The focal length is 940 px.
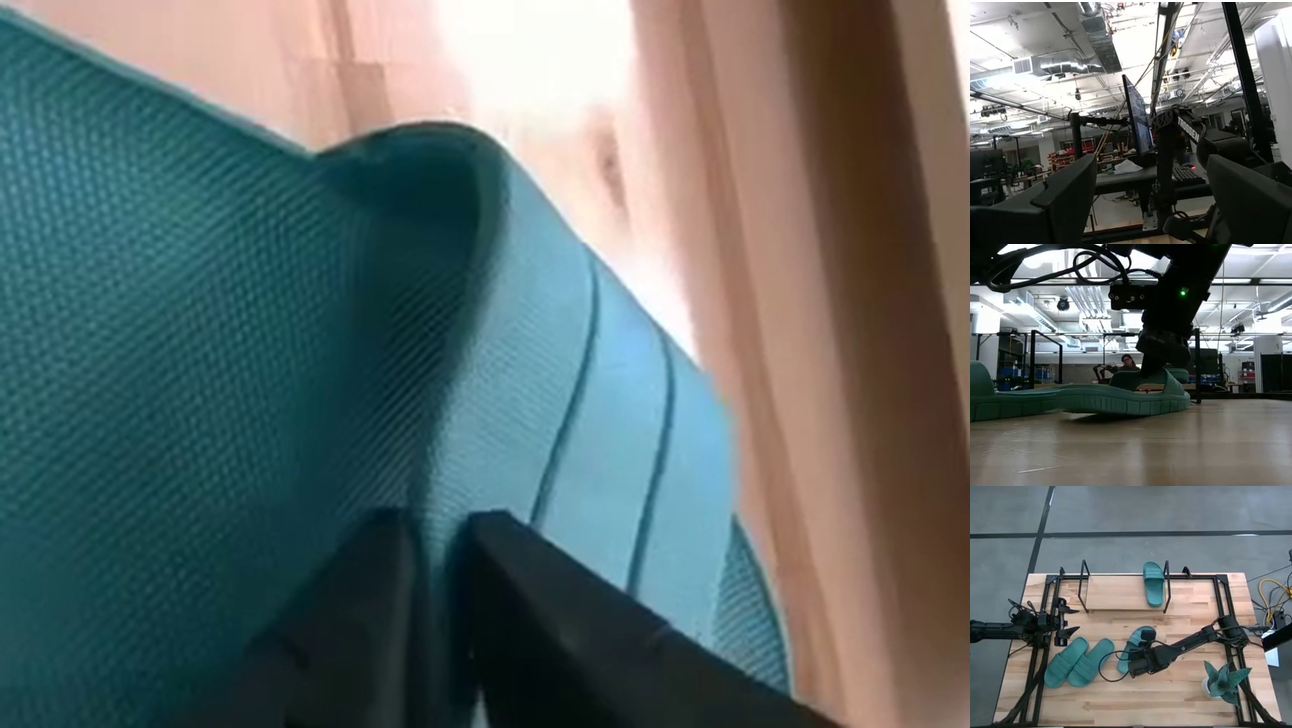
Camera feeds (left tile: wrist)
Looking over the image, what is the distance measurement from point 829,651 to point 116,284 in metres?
0.215

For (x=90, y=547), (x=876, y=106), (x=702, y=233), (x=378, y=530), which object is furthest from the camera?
(x=876, y=106)

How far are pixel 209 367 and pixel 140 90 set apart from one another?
41 millimetres

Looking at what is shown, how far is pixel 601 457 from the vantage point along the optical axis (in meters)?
0.127

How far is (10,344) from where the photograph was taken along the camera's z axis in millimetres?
115

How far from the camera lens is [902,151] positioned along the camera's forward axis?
1.045ft

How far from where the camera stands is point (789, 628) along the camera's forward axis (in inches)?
9.85

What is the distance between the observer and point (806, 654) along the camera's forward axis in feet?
0.832

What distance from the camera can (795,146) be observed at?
10.92 inches

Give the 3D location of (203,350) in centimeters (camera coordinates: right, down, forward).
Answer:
(-4.0, -0.2, 13.0)

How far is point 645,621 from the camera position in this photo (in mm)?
77

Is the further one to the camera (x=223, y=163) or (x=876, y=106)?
(x=876, y=106)

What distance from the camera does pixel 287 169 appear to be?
14.0cm

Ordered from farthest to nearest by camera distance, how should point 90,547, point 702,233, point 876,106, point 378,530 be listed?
point 876,106 → point 702,233 → point 90,547 → point 378,530

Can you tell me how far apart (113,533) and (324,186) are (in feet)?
0.195

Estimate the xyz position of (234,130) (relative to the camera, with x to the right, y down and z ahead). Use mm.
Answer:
(-38, -35, 137)

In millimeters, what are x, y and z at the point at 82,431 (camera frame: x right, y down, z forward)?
(-54, 9, 119)

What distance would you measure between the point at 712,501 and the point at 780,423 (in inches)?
4.64

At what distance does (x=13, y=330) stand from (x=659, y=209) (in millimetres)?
161

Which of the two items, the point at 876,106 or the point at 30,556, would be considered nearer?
the point at 30,556

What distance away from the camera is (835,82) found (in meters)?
0.297

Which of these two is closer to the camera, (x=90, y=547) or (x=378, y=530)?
(x=378, y=530)

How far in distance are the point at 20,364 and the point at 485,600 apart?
0.069m
